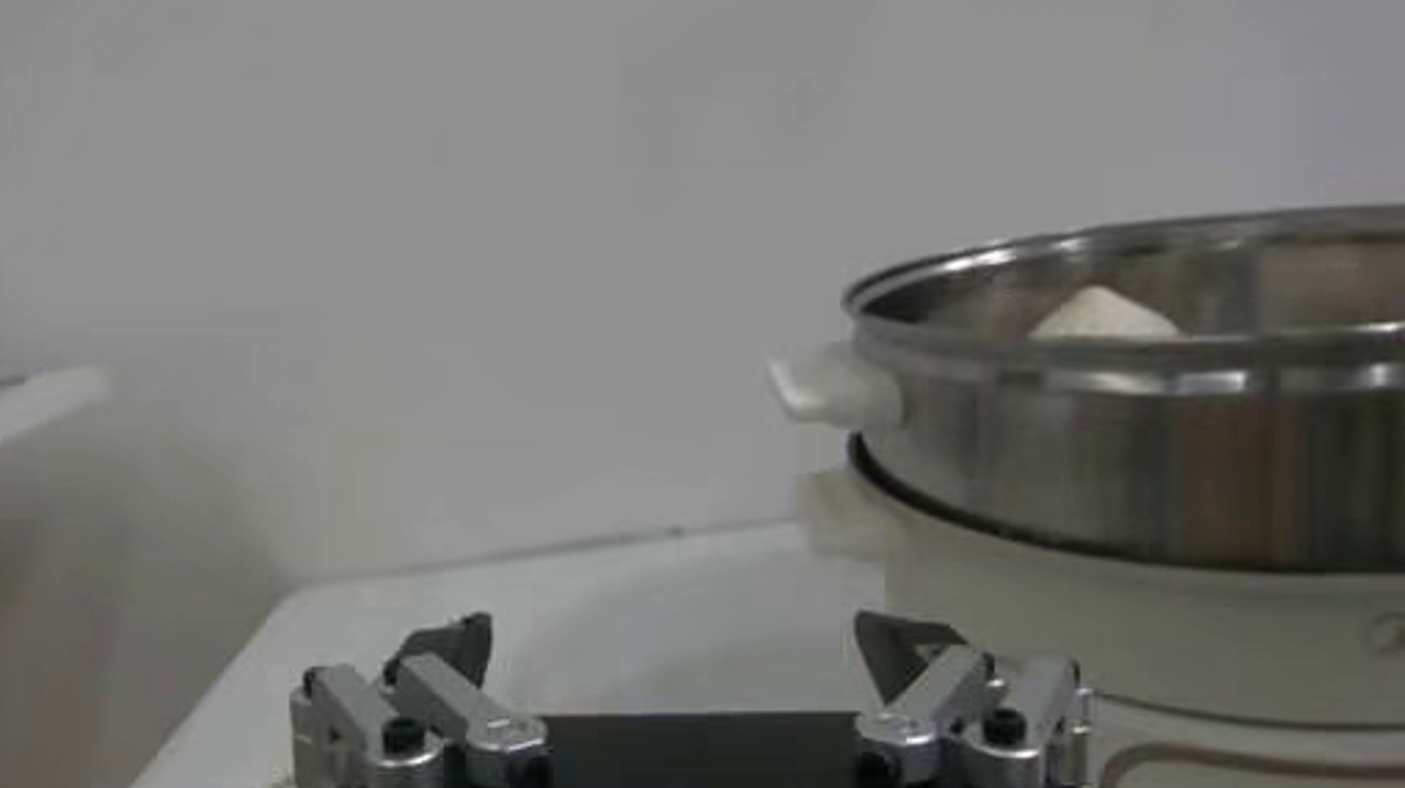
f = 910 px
width across the handle near column 836, row 392 = 2.1 inches
the handle near column 836, row 392 camera depth = 14.2 inches
